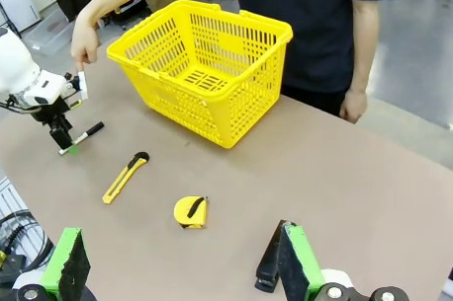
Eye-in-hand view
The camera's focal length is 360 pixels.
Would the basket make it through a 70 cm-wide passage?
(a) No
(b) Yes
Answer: (b) Yes
